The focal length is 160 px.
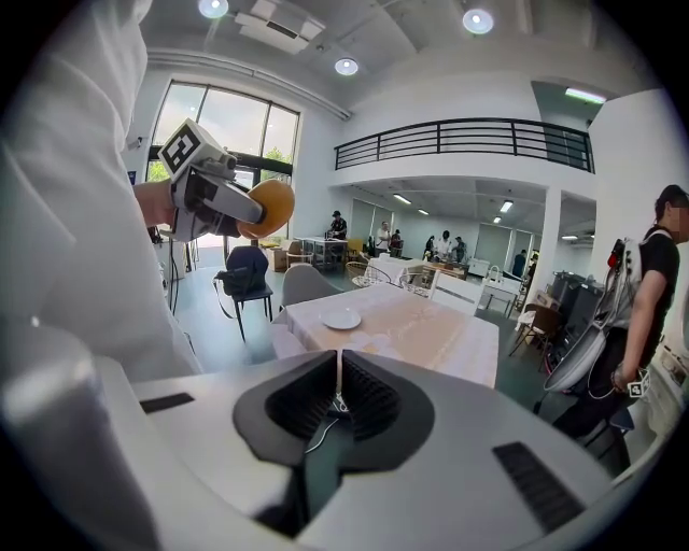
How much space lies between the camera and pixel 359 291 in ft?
2.855

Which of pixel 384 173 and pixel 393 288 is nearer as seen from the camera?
pixel 393 288

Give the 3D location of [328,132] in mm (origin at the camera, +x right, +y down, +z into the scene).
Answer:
(-485, -4372, 4154)

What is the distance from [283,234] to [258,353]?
3.861 m

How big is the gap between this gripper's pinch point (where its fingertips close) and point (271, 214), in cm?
16.9

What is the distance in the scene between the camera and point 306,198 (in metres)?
4.410

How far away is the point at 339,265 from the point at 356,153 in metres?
3.329

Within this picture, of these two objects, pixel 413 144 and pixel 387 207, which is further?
pixel 387 207

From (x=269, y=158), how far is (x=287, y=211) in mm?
4783

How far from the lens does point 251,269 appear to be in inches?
58.63

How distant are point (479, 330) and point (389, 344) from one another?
1.483 feet

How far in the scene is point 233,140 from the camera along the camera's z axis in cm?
275.3

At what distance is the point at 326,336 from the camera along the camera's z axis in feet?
1.614

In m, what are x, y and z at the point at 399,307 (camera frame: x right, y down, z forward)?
(0.261, 0.163, 0.733)

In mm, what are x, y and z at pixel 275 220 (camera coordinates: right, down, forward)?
(-87, -66, 190)

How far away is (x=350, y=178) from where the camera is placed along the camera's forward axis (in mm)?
4244

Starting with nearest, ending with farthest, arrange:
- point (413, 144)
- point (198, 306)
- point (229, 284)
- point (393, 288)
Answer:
point (393, 288), point (229, 284), point (198, 306), point (413, 144)

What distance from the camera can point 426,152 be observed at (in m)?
2.842

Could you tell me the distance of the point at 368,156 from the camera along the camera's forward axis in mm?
3822

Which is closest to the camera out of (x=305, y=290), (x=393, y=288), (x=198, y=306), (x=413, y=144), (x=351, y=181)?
(x=393, y=288)

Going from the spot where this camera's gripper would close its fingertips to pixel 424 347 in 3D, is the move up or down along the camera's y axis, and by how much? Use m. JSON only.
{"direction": "down", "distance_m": 0.188}

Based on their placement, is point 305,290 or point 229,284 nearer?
point 305,290

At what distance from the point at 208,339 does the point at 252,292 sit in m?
0.703

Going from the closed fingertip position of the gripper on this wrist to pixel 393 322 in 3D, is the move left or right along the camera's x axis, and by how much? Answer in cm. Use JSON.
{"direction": "right", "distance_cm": 19.8}

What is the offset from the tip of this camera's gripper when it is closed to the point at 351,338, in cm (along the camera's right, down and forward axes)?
(2.9, 15.6, 38.6)

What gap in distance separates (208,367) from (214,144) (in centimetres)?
160.9

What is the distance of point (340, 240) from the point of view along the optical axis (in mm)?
3973
